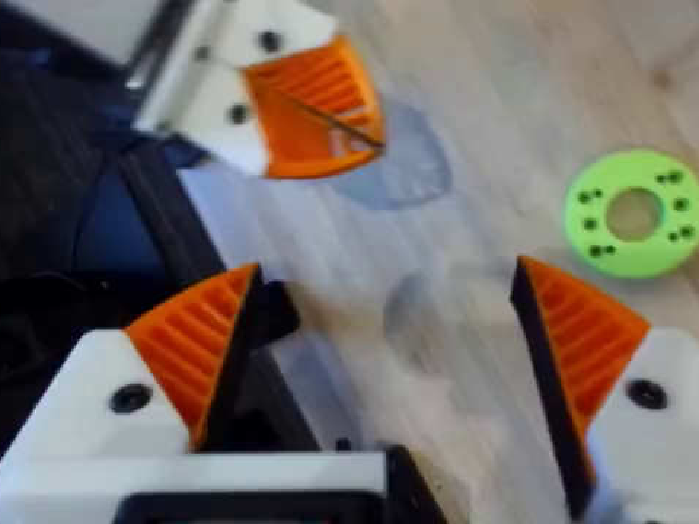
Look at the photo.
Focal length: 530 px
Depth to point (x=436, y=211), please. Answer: approximately 41.3cm
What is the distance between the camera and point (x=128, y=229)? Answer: approximately 153.0cm
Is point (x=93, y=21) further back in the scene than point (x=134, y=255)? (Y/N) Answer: N
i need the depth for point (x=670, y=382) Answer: approximately 11.5cm
